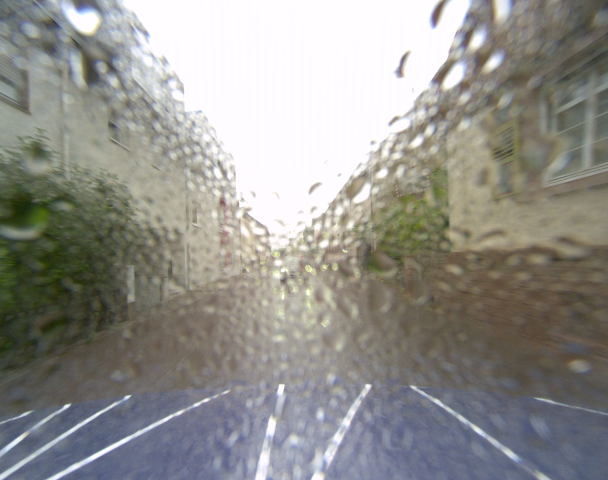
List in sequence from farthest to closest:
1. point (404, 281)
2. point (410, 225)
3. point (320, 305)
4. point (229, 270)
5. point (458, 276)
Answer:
point (229, 270)
point (404, 281)
point (320, 305)
point (410, 225)
point (458, 276)

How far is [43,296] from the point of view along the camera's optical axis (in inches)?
145

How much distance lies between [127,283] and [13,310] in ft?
6.92

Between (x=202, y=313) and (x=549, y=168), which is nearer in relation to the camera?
(x=549, y=168)

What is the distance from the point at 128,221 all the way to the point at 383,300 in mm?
7661

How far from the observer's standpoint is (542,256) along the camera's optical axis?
3830 mm

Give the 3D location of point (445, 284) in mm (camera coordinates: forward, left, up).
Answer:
(5857, -3047, -985)

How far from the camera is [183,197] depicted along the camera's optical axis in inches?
444

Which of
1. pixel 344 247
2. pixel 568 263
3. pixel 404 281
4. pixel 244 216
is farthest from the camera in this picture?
pixel 244 216

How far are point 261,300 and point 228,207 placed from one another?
35.3 ft

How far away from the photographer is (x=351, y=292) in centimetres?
1077

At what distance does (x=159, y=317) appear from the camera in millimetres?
6723

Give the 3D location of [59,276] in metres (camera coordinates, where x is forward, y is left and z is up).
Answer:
(3.73, 3.92, -0.57)

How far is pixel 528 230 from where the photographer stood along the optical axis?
4.06 m

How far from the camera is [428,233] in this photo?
6.19 m

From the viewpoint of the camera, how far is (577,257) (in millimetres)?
3413

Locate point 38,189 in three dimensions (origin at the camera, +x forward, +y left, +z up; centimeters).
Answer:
(355, 398, 75)

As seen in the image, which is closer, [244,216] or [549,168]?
[549,168]

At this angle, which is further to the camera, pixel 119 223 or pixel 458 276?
pixel 458 276

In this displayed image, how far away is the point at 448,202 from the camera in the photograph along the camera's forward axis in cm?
591

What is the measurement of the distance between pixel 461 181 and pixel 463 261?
5.11 ft

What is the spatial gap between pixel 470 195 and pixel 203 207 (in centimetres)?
1214

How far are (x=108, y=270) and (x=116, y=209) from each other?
120 cm
